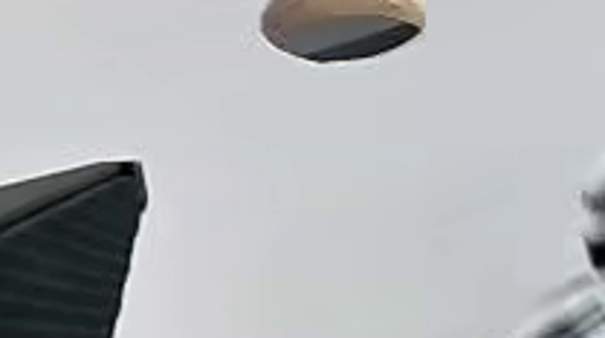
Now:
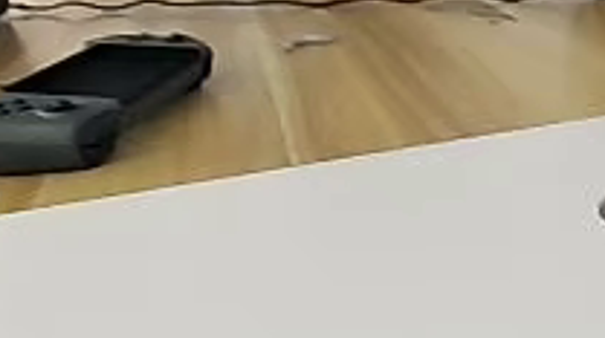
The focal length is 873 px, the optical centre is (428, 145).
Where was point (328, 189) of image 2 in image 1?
out of view
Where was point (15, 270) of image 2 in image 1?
out of view
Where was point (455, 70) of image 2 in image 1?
out of view
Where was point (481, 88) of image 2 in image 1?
out of view
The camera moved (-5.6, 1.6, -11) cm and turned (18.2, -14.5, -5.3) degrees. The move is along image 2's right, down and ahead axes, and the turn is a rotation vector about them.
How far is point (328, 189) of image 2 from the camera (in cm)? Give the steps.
Same point in image 1: out of view, so can't triangulate
Depth by eye ~ 41.9 cm
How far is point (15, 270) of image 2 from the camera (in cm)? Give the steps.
Same point in image 1: out of view, so can't triangulate
Depth by eye ~ 37.2 cm
